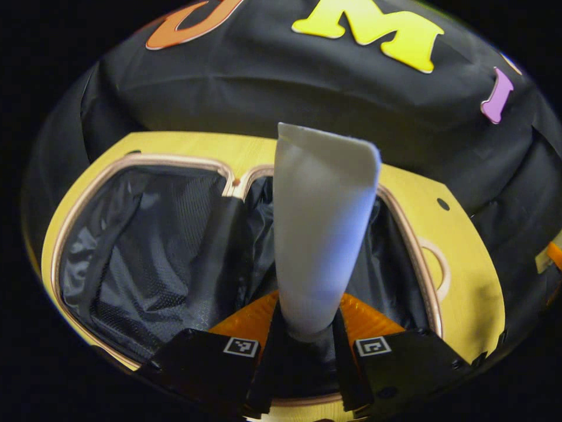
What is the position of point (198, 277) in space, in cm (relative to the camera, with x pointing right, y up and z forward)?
(-6.5, -5.7, 12.5)

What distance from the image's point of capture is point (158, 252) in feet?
0.502

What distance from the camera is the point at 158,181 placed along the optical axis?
0.701ft

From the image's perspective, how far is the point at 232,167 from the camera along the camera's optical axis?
1.092 ft

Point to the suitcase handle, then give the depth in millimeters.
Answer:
(439,271), 232 millimeters

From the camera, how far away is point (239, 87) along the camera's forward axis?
31.5 centimetres

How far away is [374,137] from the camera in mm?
395

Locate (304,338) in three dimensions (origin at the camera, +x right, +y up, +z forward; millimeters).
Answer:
(13, -109, 109)

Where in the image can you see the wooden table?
(466, 275)

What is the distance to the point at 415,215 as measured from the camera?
0.326 metres

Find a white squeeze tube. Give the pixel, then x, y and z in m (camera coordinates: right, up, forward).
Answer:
[320,228], at (0.013, -0.007, 0.060)

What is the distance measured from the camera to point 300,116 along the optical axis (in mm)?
374

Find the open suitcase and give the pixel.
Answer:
[141, 252]

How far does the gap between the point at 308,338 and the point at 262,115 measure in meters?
0.453

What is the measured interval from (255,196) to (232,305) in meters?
0.143

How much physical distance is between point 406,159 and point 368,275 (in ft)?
1.466

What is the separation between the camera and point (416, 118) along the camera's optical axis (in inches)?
12.59

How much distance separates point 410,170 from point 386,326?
569 mm

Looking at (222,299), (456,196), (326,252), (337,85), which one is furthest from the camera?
(456,196)

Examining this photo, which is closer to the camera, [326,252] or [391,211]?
[326,252]

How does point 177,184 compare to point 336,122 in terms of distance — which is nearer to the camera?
point 177,184
